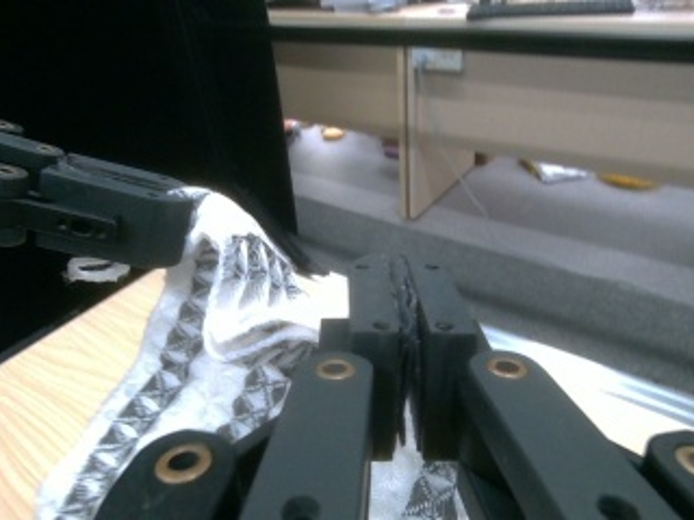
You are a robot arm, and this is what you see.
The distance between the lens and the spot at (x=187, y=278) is 0.15m.
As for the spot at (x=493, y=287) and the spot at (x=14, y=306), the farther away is the spot at (x=493, y=287).
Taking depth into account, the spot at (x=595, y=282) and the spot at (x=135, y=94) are 1.45m apart.
